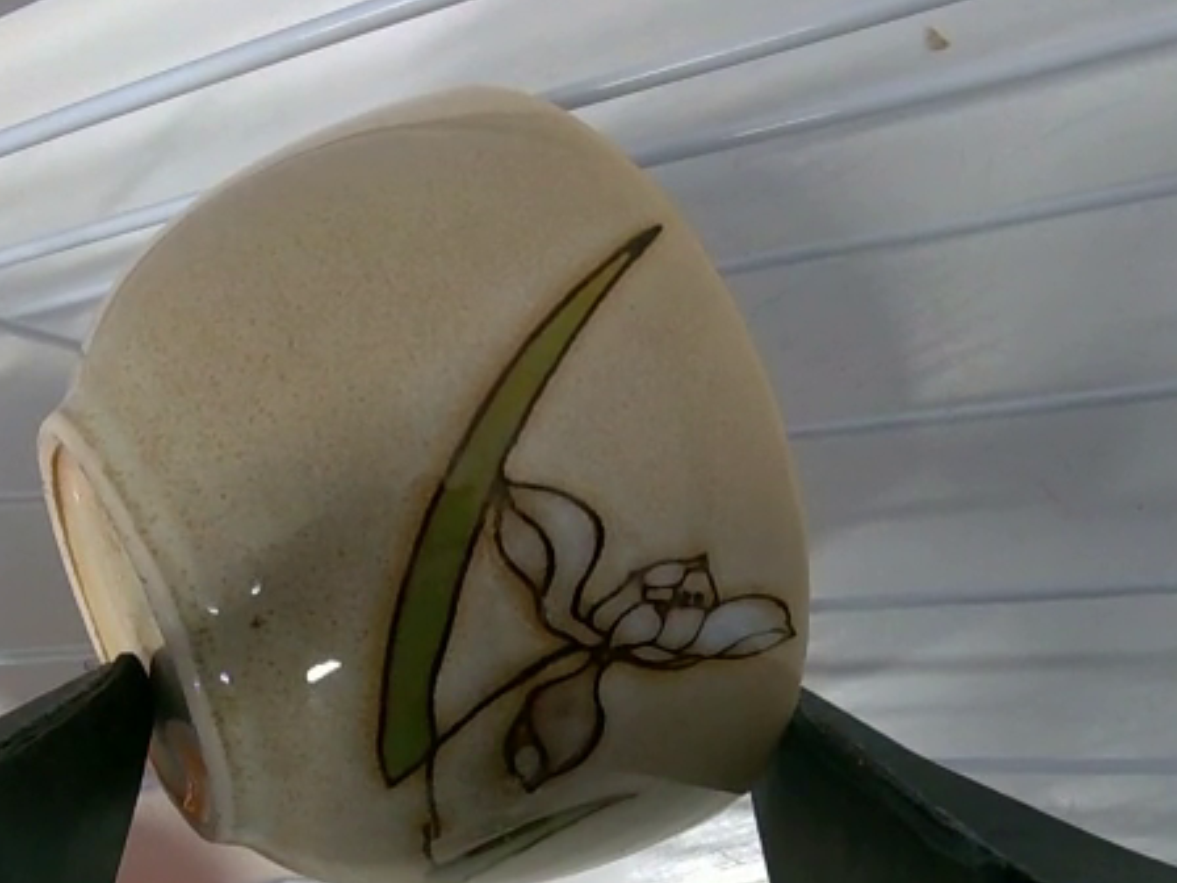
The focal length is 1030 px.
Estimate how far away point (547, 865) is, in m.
0.122
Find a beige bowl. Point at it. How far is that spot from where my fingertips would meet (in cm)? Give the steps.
Where the fingertips would meet: pixel (449, 694), depth ~ 14.9 cm
Beige bowl: pixel (416, 458), depth ~ 10.6 cm
Forward = object depth - fingertip depth = 10.6 - 14.9 = -4.3 cm
Right of the fingertips ~ -0.2 cm
Down from the fingertips ~ -2.9 cm
Straight-line distance = sqrt(forward**2 + right**2 + down**2) = sqrt((-4.3)**2 + (-0.2)**2 + (-2.9)**2) = 5.2 cm
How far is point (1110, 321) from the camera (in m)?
0.171
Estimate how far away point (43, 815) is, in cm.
11.4
